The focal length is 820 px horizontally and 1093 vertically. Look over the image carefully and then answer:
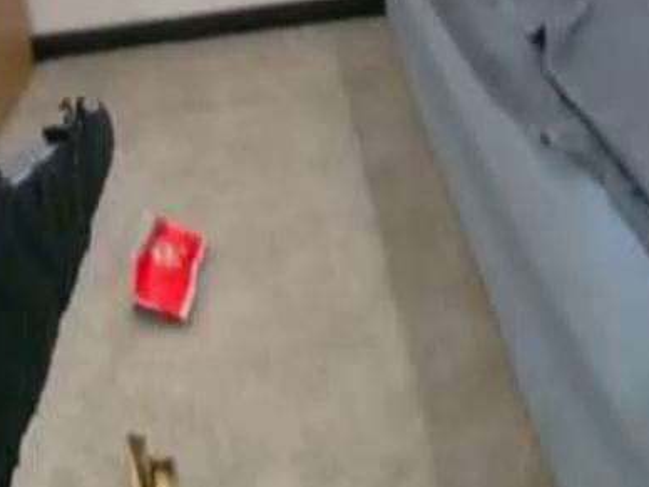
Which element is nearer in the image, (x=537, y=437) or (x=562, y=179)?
(x=562, y=179)

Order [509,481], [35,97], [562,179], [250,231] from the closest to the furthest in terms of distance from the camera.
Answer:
1. [562,179]
2. [509,481]
3. [250,231]
4. [35,97]

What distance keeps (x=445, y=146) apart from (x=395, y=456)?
0.419 m

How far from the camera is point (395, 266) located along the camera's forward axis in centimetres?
115.2

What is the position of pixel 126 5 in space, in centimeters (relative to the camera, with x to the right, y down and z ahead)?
(-45.2, -41.3, 187.8)

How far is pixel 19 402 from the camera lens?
0.096 meters

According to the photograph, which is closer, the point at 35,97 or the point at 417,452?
the point at 417,452

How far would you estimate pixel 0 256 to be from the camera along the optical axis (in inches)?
3.55

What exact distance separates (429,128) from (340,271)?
30.1 cm

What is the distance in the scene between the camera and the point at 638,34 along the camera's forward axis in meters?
0.784

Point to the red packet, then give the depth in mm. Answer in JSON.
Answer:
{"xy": [169, 270], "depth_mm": 1132}

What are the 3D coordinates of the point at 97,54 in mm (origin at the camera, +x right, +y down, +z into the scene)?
(-516, -329, 1883)

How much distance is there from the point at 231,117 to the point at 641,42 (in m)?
0.948

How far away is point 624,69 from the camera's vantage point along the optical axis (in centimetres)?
71.6

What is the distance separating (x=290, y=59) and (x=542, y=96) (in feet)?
3.674

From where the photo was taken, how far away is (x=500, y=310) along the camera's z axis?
0.982 metres

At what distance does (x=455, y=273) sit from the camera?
112.5 cm

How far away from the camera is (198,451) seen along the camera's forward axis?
92.8 cm
